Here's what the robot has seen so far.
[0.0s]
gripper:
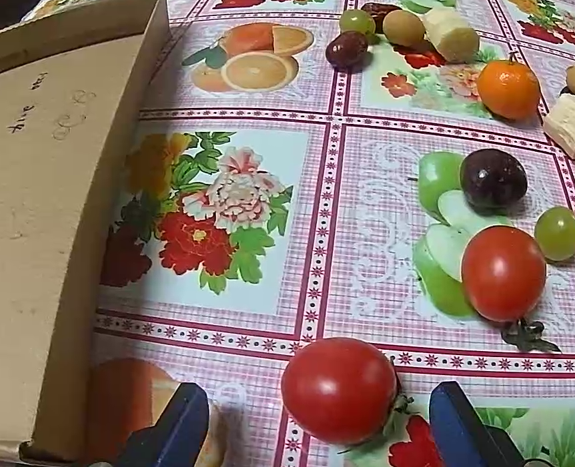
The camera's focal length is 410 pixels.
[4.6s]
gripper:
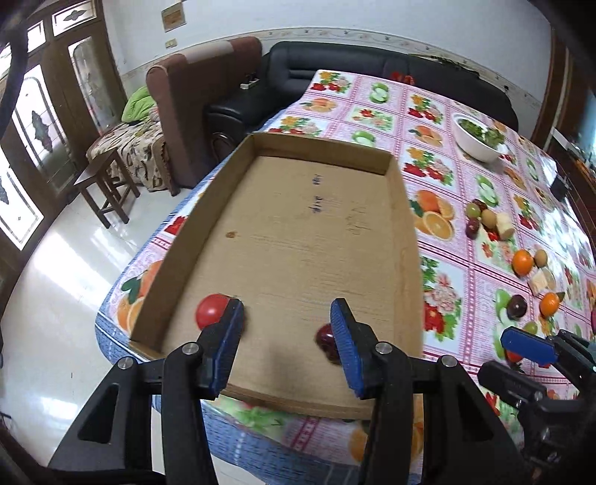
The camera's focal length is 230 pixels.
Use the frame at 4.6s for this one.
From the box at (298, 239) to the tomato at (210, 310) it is eleven centimetres.
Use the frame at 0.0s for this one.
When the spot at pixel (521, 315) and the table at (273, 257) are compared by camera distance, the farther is the table at (273, 257).
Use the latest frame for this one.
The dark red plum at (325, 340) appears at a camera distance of fifteen centimetres.
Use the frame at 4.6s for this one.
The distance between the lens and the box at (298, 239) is twenty-three centimetres.
